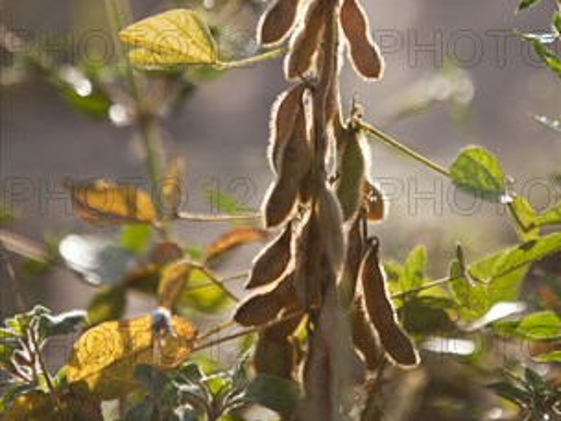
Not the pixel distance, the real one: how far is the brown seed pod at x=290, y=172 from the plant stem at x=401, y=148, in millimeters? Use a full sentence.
The vector from the brown seed pod at x=290, y=172 to the plant stem at x=401, y=148 has a length of 46 mm.
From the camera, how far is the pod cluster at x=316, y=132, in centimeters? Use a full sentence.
The z-distance from the camera to the pod cluster at x=316, y=132 is 75.2 cm.
